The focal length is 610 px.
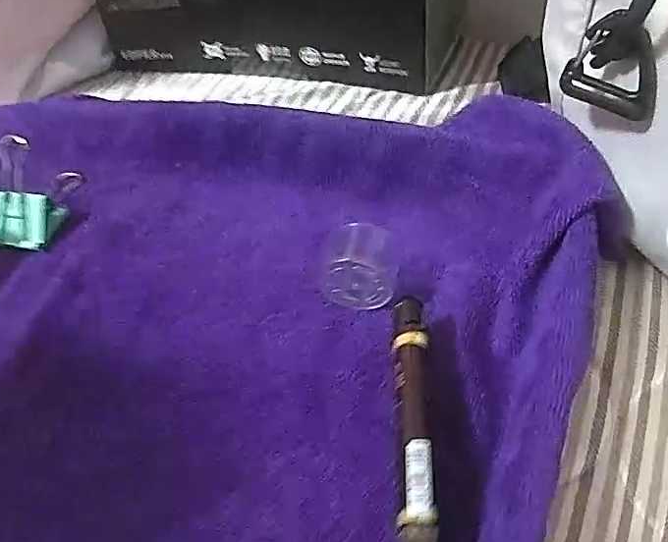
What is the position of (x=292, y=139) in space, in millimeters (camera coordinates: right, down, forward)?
(-18, -56, 254)

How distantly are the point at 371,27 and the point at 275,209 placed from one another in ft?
0.393

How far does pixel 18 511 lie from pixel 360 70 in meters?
0.271

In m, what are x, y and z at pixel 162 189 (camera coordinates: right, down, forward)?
(-0.081, -0.041, 0.279)

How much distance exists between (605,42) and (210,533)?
0.204 m

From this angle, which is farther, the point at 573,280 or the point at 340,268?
the point at 340,268

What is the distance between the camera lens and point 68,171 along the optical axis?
29.9cm

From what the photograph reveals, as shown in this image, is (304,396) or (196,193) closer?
(304,396)

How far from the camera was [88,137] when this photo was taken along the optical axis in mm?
291

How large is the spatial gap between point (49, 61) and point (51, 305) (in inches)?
8.35

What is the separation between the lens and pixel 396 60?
312 mm

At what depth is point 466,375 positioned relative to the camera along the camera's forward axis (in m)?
0.192

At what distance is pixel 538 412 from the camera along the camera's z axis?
154 mm

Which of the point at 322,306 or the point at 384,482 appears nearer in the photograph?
the point at 384,482

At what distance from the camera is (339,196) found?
25.3 cm

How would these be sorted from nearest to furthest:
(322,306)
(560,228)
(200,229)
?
(560,228), (322,306), (200,229)

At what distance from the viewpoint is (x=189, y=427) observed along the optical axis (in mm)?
193

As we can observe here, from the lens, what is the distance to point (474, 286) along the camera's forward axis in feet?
0.708

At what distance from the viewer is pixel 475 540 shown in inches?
5.96

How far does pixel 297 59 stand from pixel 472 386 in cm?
22.5

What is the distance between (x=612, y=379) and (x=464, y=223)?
0.081 meters

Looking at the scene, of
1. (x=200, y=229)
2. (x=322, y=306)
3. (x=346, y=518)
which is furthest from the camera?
(x=200, y=229)

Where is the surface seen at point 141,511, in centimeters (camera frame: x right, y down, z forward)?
(-6.3, 7.4, 17.5)
